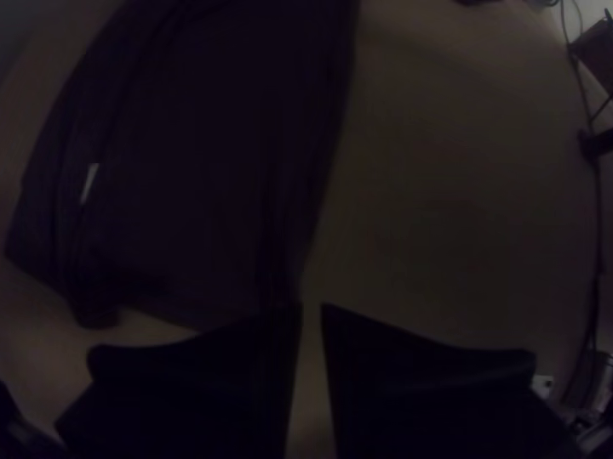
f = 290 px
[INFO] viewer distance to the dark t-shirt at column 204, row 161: 183 millimeters
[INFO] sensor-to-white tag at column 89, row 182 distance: 161 millimeters
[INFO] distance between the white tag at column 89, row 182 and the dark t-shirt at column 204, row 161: 86 millimeters
